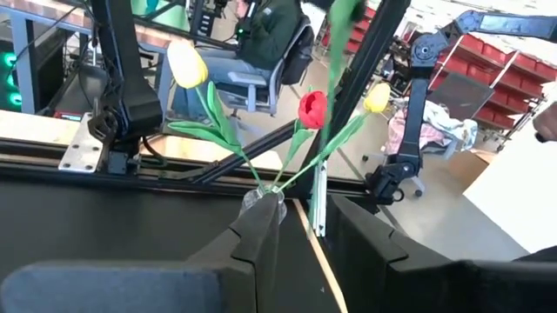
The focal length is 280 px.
Suppose a hand presses on the camera-view left side of the leaf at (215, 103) and shoves it sideways; will the leaf go away from the gripper or toward the gripper?
toward the gripper
Measuring the gap starting at the leaf and ending at the gripper, which direction would the ruler point, from the camera's view, right or left?
right
